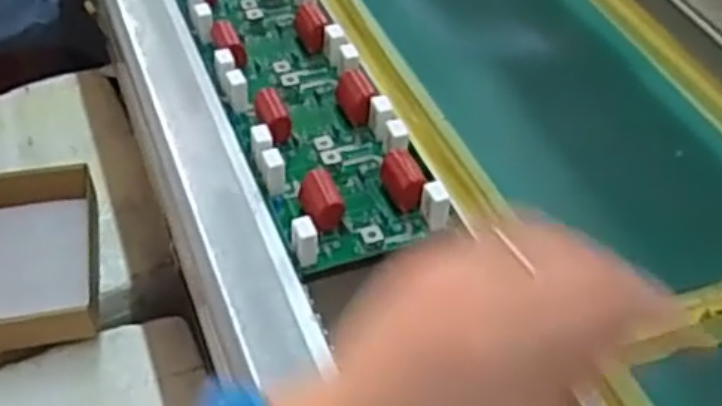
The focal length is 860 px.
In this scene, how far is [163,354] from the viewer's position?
2.225 ft

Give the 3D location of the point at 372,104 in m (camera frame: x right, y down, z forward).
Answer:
(0.006, -0.059, 0.512)

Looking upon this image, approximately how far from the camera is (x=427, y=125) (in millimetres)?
512

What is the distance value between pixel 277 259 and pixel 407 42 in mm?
207

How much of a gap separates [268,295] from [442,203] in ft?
0.35

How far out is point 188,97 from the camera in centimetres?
52.4

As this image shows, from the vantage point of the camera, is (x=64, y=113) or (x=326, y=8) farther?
(x=64, y=113)

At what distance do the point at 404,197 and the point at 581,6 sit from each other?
0.756ft

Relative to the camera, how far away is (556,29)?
599mm

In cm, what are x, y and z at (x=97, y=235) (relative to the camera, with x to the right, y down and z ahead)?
(-22.7, 2.8, 72.1)

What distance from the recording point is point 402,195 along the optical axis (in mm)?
474

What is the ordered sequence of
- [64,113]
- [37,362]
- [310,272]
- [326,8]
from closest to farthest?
[310,272], [326,8], [37,362], [64,113]

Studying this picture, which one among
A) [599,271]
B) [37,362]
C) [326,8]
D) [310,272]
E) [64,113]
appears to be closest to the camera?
[599,271]

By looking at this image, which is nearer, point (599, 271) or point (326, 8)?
point (599, 271)

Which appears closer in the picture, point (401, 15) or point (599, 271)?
point (599, 271)

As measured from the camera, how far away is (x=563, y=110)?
0.55m

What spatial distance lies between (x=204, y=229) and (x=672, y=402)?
9.45 inches

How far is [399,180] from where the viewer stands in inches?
18.68

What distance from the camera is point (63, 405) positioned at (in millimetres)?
639

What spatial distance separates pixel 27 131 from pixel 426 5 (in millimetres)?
437

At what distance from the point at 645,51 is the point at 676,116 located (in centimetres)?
6.2

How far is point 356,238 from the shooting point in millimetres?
469

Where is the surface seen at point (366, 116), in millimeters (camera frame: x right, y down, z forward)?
(2, -53, 523)
